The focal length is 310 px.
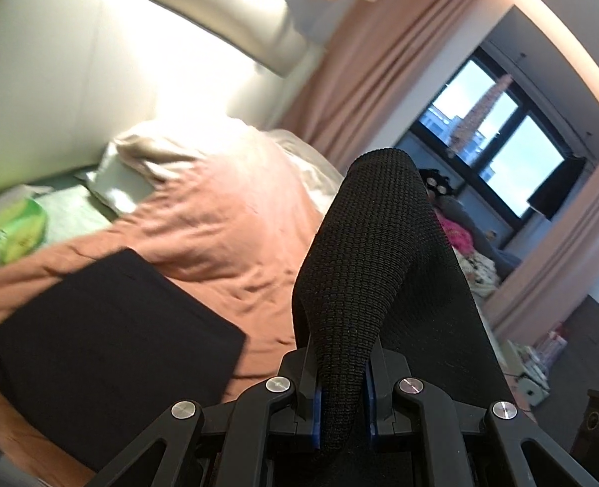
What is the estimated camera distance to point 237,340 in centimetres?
39.3

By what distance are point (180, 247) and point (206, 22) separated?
0.59m

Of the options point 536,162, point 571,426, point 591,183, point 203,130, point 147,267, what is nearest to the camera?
point 147,267

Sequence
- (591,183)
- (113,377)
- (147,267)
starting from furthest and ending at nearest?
(591,183), (147,267), (113,377)

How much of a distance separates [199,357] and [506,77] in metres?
2.31

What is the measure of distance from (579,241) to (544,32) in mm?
1404

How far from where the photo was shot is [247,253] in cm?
61.2

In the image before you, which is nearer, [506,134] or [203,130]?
[203,130]

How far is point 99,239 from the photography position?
0.45m

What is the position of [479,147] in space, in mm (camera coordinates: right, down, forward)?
(1455, -802, 2105)

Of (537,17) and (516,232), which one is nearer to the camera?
(537,17)

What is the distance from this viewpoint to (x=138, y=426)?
20.6 cm

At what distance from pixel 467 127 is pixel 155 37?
188.8 centimetres

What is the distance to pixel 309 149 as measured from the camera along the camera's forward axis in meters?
1.40

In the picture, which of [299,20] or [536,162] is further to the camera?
[536,162]

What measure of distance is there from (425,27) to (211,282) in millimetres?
1588

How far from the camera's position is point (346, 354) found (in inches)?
3.49

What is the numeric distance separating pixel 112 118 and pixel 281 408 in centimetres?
63.9

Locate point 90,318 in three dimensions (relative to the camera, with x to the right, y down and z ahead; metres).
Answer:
(-0.221, 0.076, 0.260)

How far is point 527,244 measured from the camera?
2.08 m

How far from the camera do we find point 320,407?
0.08m

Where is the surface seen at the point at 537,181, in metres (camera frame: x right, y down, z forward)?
(2.042, -0.549, 2.027)

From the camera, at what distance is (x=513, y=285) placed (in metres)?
1.60
